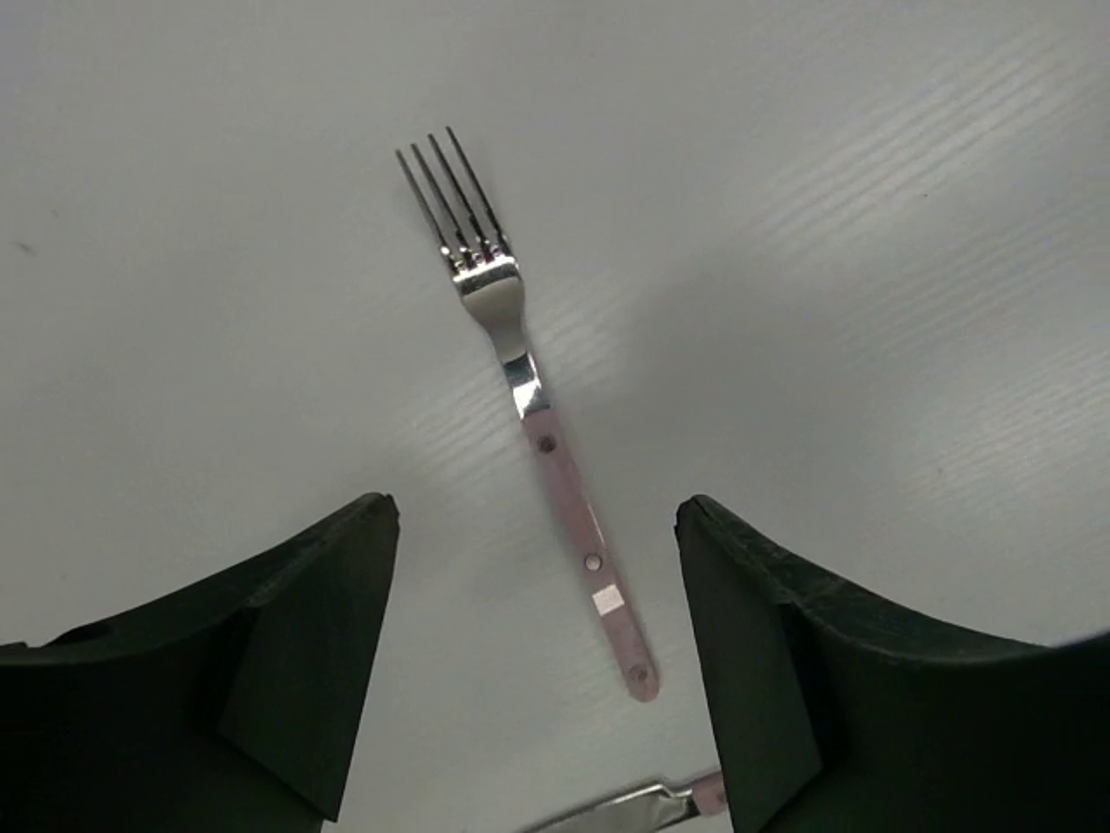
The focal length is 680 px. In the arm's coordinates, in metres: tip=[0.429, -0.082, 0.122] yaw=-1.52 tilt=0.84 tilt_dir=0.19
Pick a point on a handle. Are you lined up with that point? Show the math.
Handle: at (541, 424)
Going straight down, the gripper lands at: (585, 454)
Error right in the picture ≈ -0.015 m
Error up in the picture ≈ 0.012 m
Picture right, in the arm's axes = (cos(yaw), sin(yaw)) = (cos(-1.52), sin(-1.52)) = (0.051, -0.999)
Picture up, in the arm's axes = (-sin(yaw), cos(yaw)) = (0.999, 0.051)
Move = error right × picture right + error up × picture up = -0.015 × (0.051, -0.999) + 0.012 × (0.999, 0.051) = (0.011, 0.016) m
New position = tip + move = (0.429, -0.082) + (0.011, 0.016) = (0.440, -0.066) m
Distance to move = √(0.011² + 0.016²) = 0.019 m
Lined up (within 0.02 m)? 0.019 < 0.02, so yes
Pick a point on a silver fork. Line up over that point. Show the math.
Silver fork: at (483, 268)
Going straight down, the gripper lands at: (585, 454)
Error right in the picture ≈ -0.036 m
Error up in the picture ≈ 0.068 m
Picture right, in the arm's axes = (cos(yaw), sin(yaw)) = (cos(-1.52), sin(-1.52)) = (0.051, -0.999)
Picture up, in the arm's axes = (-sin(yaw), cos(yaw)) = (0.999, 0.051)
Move = error right × picture right + error up × picture up = -0.036 × (0.051, -0.999) + 0.068 × (0.999, 0.051) = (0.066, 0.039) m
New position = tip + move = (0.429, -0.082) + (0.066, 0.039) = (0.495, -0.043) m
Distance to move = √(0.066² + 0.039²) = 0.077 m
Lined up before the move (within 0.02 m)? 0.077 ≥ 0.02, so no
